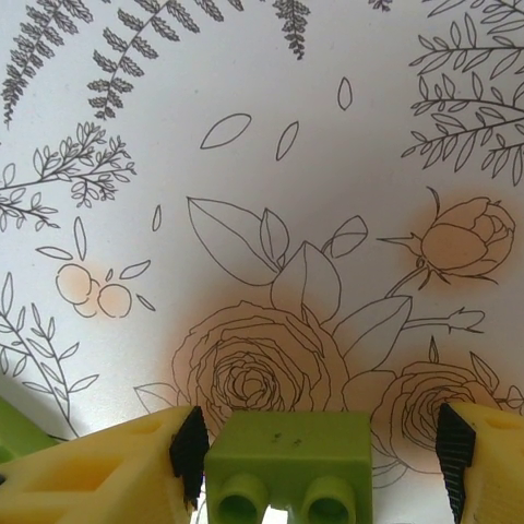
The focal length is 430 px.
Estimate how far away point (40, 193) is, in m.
0.097
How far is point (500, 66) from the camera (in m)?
0.085
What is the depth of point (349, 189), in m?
0.090
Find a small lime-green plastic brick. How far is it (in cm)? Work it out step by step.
Position in the image: (287, 464)
Endpoints: (205, 467), (371, 467)
Size in pixels = 371 - 205 = 166 px
Real size ≈ 3.1 cm
Distance from the camera = focal length * real size / size in pixels = 430 * 3.1 / 166 = 8.0 cm
